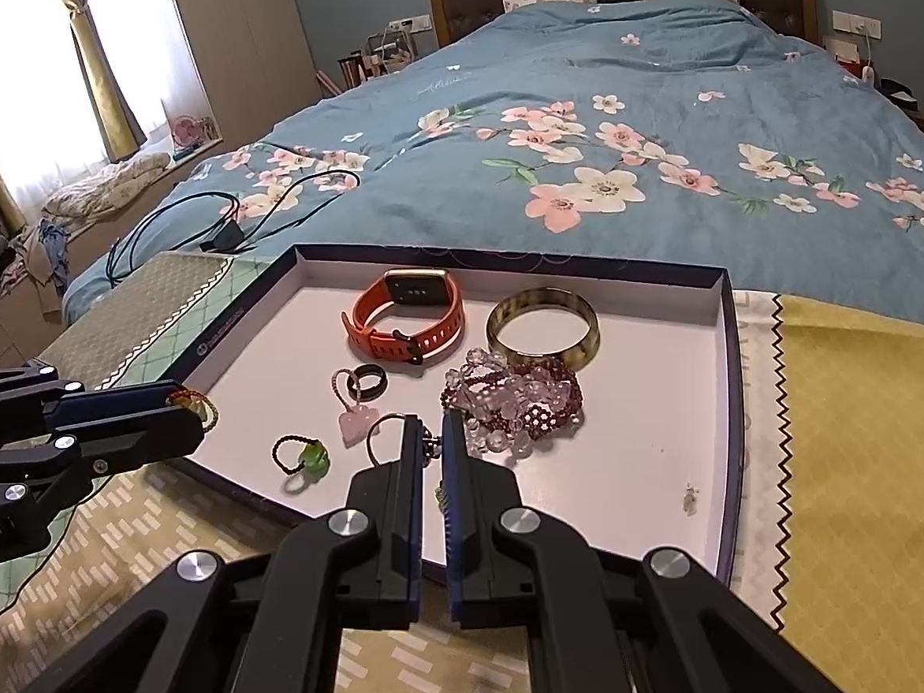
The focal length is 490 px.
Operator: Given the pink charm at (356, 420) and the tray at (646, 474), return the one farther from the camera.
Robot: It's the pink charm.
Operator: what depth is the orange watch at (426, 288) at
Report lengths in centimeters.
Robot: About 30.1 cm.
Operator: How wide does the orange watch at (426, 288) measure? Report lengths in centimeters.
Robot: 7.0 cm
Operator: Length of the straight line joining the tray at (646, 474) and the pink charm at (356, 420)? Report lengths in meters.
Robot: Roughly 0.141 m in a straight line.
